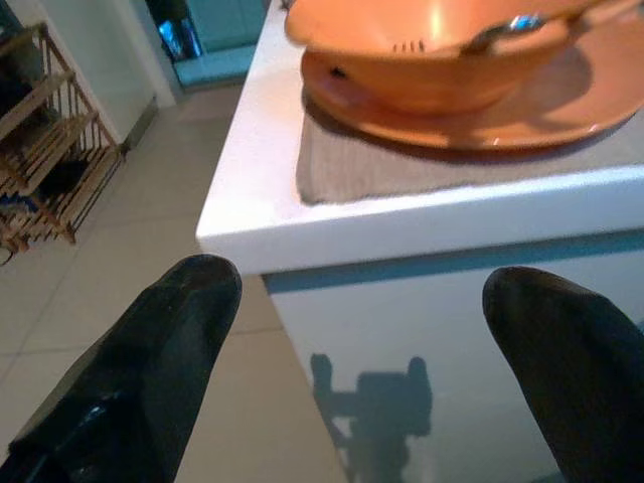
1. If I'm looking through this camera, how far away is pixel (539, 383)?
8.2 centimeters
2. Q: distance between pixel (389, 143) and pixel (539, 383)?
17.8 centimeters
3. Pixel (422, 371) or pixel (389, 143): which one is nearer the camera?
pixel (389, 143)
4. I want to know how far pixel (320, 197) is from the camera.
21.1 centimeters
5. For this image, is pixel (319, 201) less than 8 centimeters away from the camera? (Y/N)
N
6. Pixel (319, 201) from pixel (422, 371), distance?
21.4 centimeters
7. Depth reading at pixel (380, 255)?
21.6 centimeters
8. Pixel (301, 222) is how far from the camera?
20.1 centimeters
